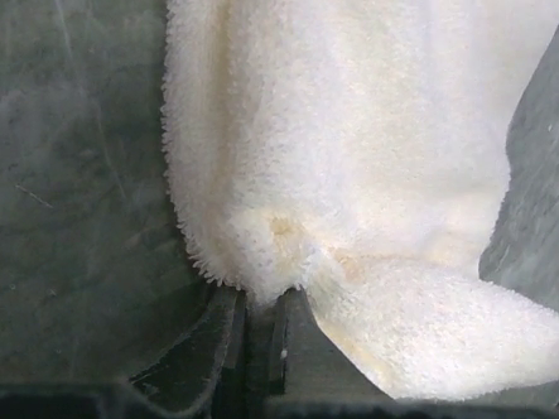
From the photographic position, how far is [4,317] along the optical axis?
0.364 feet

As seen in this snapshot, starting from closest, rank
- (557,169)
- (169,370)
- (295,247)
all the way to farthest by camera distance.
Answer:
(169,370)
(295,247)
(557,169)

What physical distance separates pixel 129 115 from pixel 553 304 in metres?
0.340

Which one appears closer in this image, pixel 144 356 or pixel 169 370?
pixel 169 370

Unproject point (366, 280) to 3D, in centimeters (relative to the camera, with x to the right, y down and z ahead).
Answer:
(2.4, 2.0, 14.8)

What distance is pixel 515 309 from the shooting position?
0.175 metres

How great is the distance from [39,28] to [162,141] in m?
0.035

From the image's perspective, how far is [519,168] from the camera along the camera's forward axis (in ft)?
0.883

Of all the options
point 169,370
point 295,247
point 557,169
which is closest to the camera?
point 169,370

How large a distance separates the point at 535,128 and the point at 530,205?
45 millimetres

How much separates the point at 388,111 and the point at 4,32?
0.089 meters

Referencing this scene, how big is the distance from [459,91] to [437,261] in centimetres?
5.8

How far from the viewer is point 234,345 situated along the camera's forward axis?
0.316 feet

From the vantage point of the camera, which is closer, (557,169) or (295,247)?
(295,247)

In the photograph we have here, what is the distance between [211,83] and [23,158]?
0.041 metres

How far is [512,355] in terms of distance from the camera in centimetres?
17.3

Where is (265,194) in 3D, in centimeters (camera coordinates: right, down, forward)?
(-0.3, -0.3, 12.5)

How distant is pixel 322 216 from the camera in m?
0.136

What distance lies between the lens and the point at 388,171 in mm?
151

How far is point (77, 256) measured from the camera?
0.119m

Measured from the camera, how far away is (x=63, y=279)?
118 millimetres

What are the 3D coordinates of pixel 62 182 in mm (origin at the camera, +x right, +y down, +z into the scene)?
(-45, -6, 113)

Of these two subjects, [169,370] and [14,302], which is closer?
[169,370]
